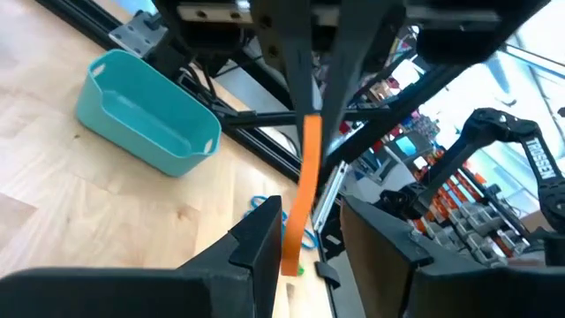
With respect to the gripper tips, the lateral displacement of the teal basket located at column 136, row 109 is 21 centimetres to the left.
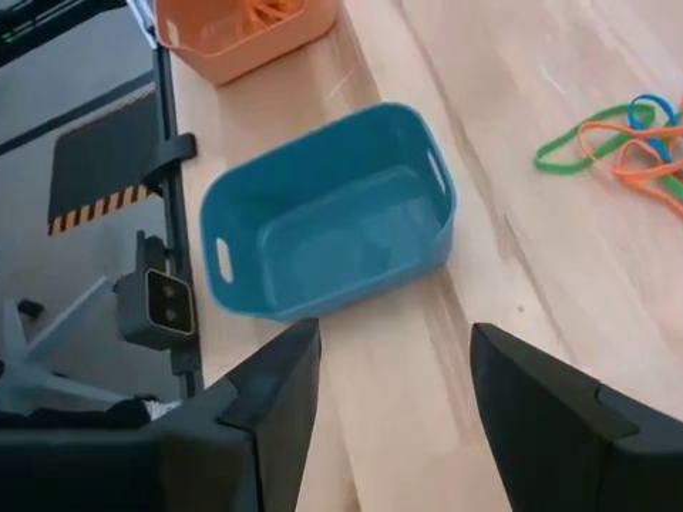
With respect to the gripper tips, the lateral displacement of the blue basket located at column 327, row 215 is 3 centimetres to the left.
